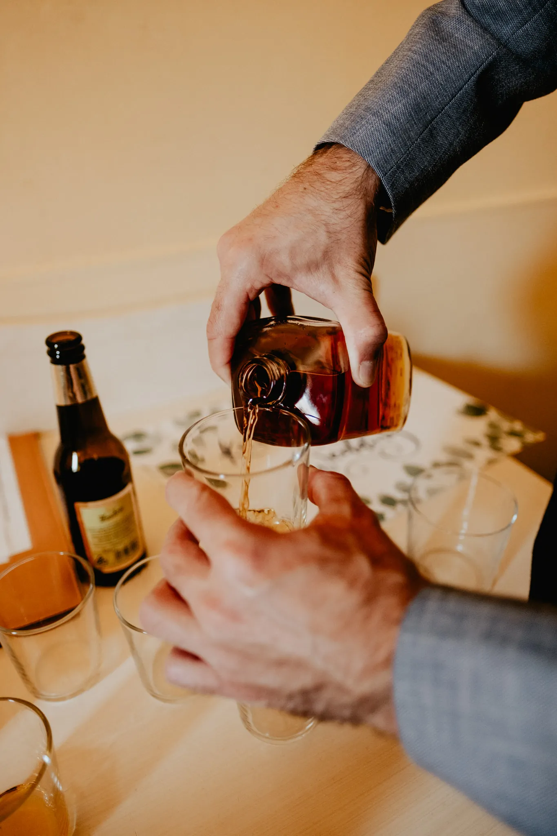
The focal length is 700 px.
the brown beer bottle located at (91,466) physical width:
5.8 centimeters
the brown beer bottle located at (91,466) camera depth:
54.8 centimeters
